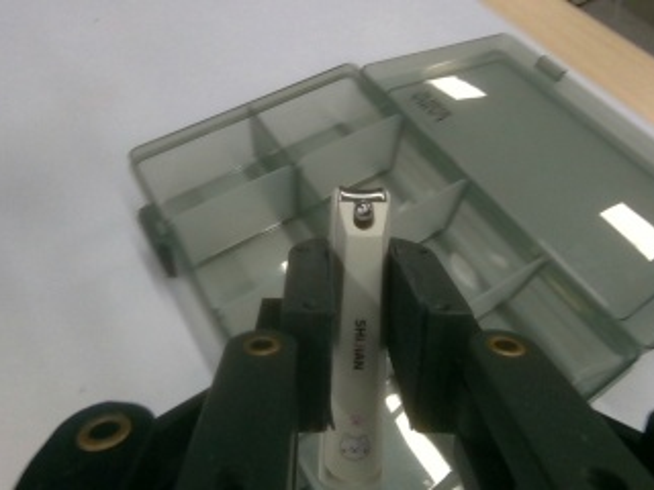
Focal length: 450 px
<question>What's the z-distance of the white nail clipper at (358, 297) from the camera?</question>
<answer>I'd say 86 mm.</answer>
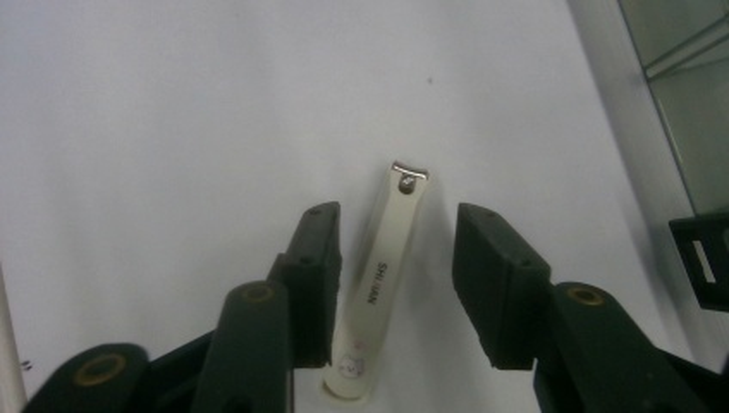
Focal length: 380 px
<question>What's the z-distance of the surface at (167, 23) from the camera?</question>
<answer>I'd say 121 mm.</answer>
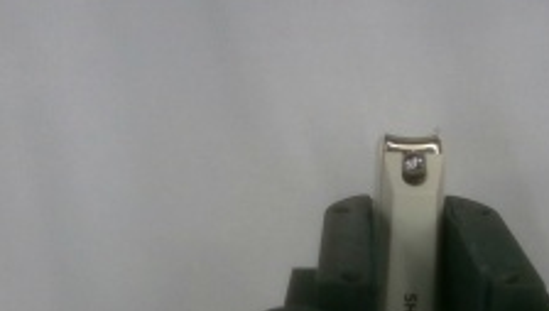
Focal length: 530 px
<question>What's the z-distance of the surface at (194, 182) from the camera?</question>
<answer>I'd say 155 mm.</answer>
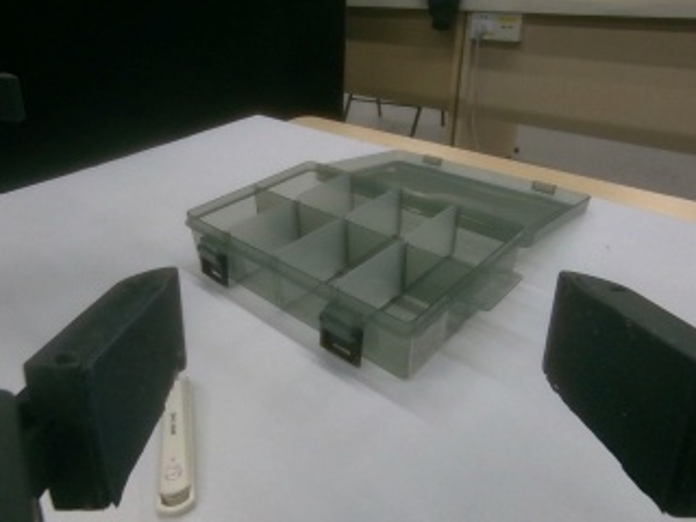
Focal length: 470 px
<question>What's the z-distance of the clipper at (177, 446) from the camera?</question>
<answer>I'd say 206 mm.</answer>
